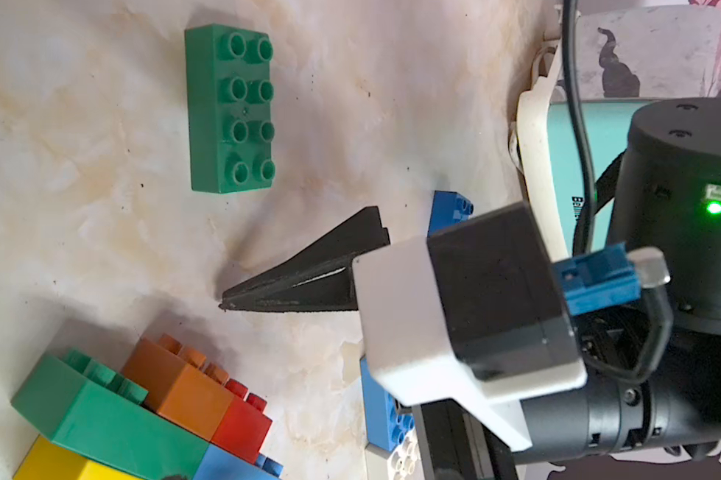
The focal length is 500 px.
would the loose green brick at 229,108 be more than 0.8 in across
Yes.
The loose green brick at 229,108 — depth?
About 7.9 in.
